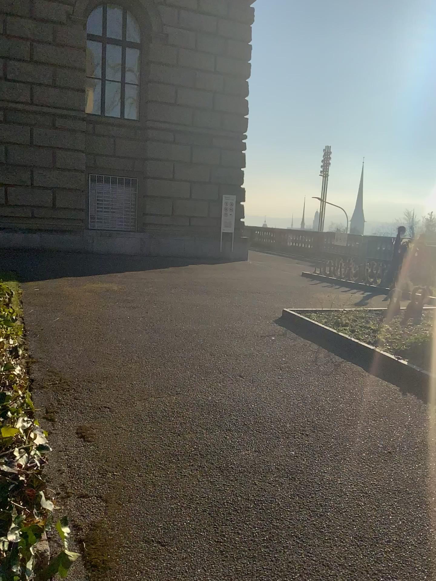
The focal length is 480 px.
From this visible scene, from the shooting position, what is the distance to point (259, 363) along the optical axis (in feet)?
14.5

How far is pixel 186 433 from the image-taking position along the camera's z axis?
297 cm

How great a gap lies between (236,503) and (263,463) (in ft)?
1.37

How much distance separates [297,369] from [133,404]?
162 centimetres

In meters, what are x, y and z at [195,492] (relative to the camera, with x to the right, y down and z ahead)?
(-0.11, 1.03, 2.38)

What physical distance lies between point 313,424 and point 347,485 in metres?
0.70

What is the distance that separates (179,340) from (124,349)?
644 mm

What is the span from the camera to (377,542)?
2123 millimetres

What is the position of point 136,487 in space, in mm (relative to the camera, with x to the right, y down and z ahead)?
(-401, 1011, 2391)

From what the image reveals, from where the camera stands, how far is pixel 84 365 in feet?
13.1

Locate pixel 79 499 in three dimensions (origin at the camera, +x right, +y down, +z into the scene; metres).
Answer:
(-0.65, 1.02, 2.29)

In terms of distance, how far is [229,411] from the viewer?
11.0ft

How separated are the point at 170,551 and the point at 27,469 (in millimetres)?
1340

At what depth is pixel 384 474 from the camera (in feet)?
8.78

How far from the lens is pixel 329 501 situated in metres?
2.39

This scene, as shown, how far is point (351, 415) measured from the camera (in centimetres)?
343

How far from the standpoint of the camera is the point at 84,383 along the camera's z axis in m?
3.61
